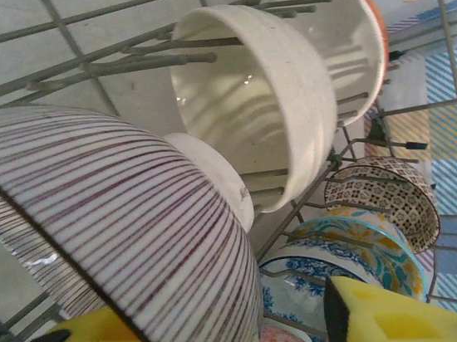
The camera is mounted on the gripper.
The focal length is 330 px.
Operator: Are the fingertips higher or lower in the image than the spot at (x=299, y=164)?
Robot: lower
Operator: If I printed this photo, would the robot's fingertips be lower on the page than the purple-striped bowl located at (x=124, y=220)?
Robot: yes
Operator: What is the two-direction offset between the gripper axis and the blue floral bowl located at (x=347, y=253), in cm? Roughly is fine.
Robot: 7 cm right and 10 cm down
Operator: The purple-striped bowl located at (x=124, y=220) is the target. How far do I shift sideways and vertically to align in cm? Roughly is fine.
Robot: 2 cm left and 4 cm up
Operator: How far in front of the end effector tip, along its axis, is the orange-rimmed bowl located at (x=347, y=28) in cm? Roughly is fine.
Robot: 21 cm
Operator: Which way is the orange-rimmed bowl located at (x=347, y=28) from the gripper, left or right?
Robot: right
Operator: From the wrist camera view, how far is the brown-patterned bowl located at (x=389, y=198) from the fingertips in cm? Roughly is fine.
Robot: 26 cm
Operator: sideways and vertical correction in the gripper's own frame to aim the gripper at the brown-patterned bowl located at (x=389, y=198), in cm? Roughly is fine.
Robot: 12 cm right and 9 cm down
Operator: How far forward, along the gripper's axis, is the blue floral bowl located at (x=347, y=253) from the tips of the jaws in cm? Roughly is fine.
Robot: 13 cm
